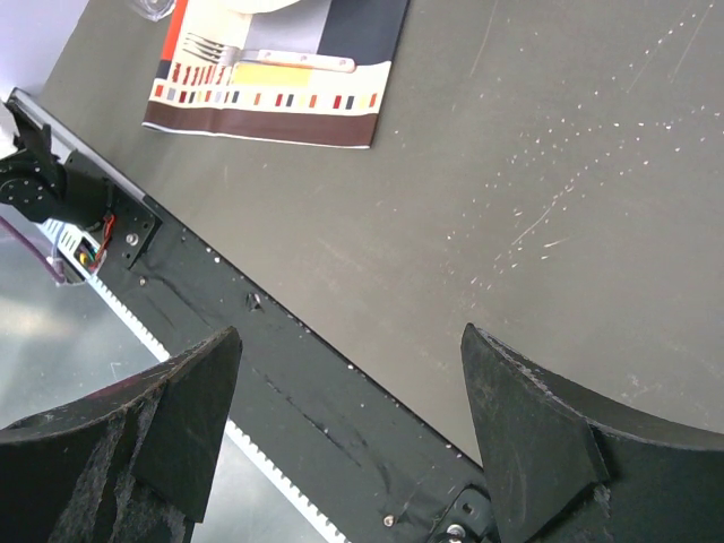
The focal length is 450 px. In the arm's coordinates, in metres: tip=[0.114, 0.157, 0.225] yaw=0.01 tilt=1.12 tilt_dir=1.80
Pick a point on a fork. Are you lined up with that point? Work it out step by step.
Fork: pixel (283, 57)
Where the gripper would land if lowered vertically: (465, 352)
Offset right in the image ≈ -0.176 m
Offset up in the image ≈ 0.307 m
Image right, in the arm's axes = (cos(yaw), sin(yaw)) = (cos(0.01), sin(0.01)) = (1.000, 0.010)
Image up, in the arm's axes = (-sin(yaw), cos(yaw)) = (-0.010, 1.000)
Move = offset right * image right + offset up * image up = -0.176 * (1.000, 0.010) + 0.307 * (-0.010, 1.000) = (-0.179, 0.305) m
Target = tip + move = (0.114, 0.157) + (-0.179, 0.305) = (-0.065, 0.462) m
Length of the move = sqrt((-0.179)^2 + 0.305^2) = 0.354 m
Lined up (within 0.02 m)? 0.354 >= 0.02, so no
